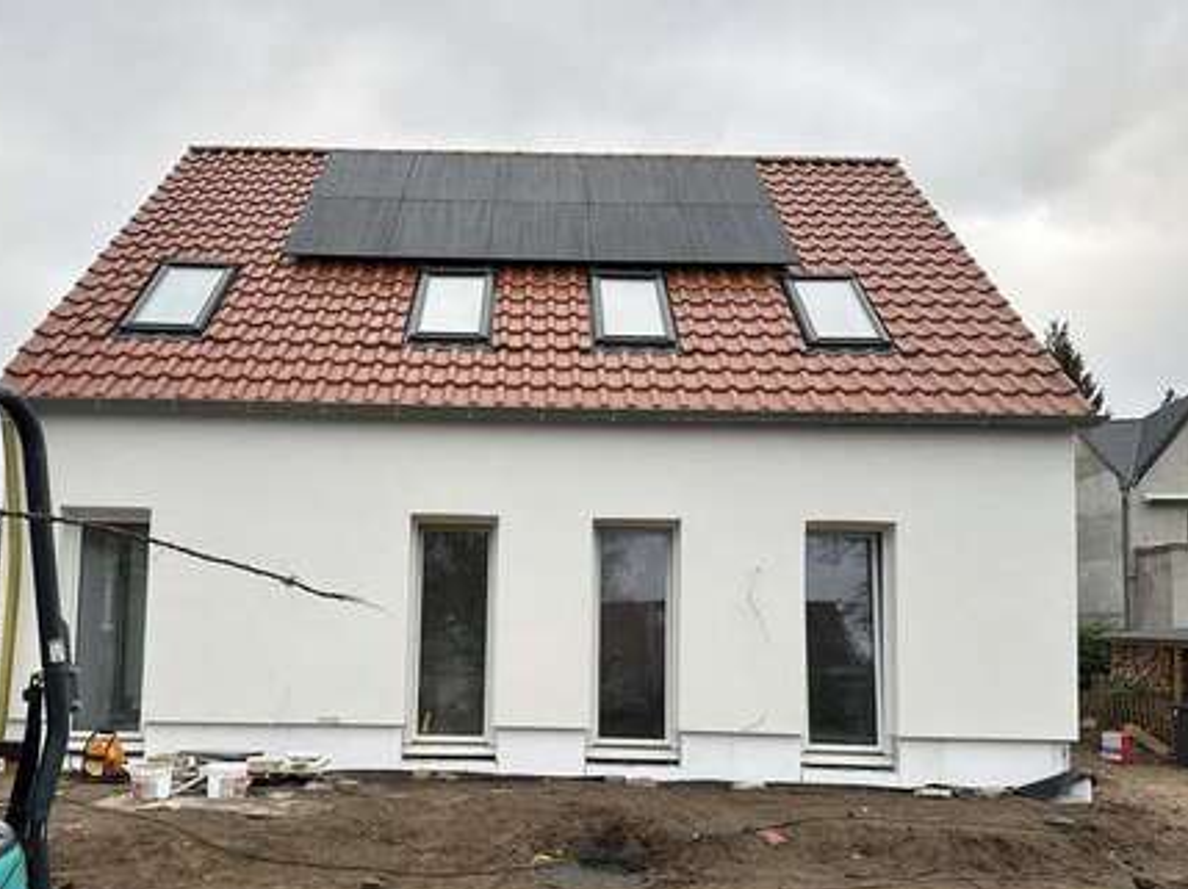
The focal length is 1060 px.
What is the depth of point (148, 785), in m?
7.984
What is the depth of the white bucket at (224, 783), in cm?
816.8
